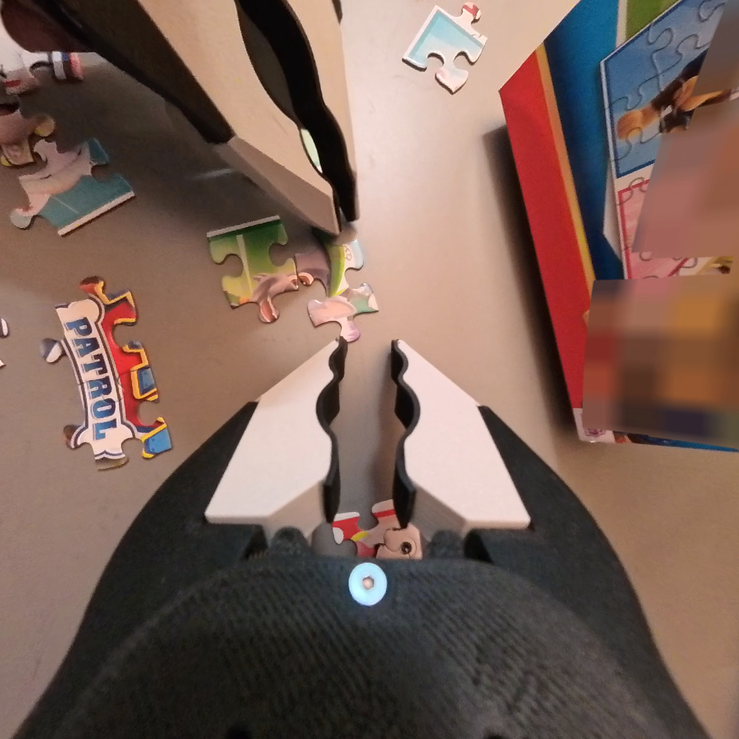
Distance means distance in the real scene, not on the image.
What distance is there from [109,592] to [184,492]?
0.019 meters

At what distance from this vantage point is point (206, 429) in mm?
148

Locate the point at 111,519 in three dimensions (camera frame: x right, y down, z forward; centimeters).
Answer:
(-11.8, 6.8, 14.1)

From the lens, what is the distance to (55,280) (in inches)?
5.65

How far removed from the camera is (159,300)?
0.148m

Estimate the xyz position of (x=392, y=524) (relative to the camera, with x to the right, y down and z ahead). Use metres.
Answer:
(0.011, 0.077, 0.155)

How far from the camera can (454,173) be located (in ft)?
0.549

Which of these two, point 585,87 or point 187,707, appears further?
point 585,87

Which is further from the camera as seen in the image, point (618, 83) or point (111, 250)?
point (111, 250)

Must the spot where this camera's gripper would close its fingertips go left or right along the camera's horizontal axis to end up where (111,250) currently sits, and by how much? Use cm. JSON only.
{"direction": "left", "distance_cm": 12.2}

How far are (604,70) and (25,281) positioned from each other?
0.850 ft

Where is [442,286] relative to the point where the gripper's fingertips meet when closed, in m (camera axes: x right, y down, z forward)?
(0.039, -0.030, 0.011)

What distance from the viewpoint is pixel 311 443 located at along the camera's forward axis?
80 millimetres

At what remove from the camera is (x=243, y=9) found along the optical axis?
3.89 inches

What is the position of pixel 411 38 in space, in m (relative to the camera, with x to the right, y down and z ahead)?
(0.023, -0.179, 0.168)

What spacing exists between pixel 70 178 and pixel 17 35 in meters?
0.060

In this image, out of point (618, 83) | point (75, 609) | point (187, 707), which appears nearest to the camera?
point (187, 707)

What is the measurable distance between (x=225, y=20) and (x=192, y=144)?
85mm

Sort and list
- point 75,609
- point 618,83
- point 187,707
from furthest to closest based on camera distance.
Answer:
point 75,609
point 618,83
point 187,707

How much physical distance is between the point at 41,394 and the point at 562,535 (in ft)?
0.669

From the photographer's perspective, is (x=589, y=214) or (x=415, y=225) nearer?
(x=589, y=214)

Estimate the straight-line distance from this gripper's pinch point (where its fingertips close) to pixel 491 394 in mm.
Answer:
71

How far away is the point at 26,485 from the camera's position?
0.138m

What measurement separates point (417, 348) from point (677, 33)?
0.138 metres

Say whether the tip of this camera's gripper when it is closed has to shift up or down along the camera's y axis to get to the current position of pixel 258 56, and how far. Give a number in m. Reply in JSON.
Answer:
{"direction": "up", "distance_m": 0.102}

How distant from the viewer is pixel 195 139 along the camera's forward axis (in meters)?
0.153

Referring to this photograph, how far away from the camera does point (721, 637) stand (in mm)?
170
